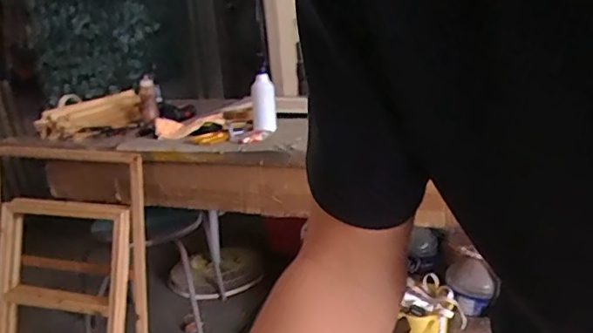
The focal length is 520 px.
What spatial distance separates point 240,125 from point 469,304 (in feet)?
2.954

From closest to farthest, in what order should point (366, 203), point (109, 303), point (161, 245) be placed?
point (366, 203) → point (109, 303) → point (161, 245)

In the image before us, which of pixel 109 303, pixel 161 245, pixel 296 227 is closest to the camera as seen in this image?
pixel 109 303

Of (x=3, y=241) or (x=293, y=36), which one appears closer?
(x=3, y=241)

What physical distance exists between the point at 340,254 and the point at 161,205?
4.448ft

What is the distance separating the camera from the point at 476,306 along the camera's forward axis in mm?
1582

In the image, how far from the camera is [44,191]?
2.337 metres

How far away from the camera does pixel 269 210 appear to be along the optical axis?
1.546m

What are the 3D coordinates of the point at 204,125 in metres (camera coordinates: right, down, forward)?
(-0.305, -0.134, 1.719)

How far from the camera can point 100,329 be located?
6.698 ft

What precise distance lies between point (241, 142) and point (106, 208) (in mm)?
494

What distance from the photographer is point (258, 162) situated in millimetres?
1430

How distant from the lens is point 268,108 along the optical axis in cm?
160.2

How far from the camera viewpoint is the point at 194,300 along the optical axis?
1924 mm

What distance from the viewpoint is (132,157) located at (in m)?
1.595

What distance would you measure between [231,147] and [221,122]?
0.944 feet

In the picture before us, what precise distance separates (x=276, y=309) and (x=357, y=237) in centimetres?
6.9

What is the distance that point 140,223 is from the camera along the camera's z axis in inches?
63.95

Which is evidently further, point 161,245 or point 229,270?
point 229,270

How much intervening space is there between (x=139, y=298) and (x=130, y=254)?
0.172m

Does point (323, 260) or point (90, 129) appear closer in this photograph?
point (323, 260)

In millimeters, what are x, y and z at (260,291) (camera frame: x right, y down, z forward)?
(-153, 530, 2199)

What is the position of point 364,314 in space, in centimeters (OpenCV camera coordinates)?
(4.4, 9.4, 33.1)
